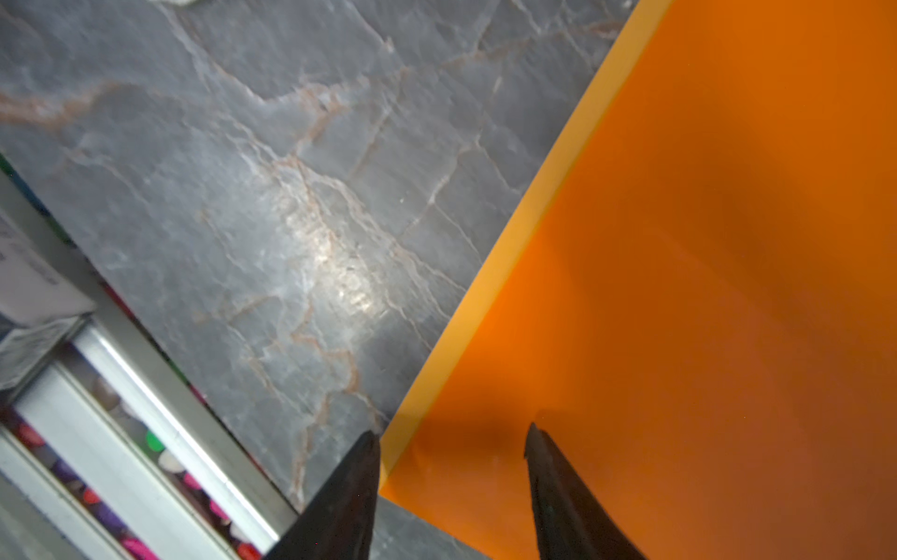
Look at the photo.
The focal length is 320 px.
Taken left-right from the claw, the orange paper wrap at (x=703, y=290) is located 0.077 metres to the right.
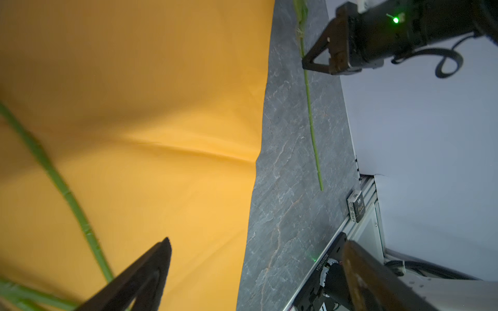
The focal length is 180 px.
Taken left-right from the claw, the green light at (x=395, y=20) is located 0.147 metres to the right.
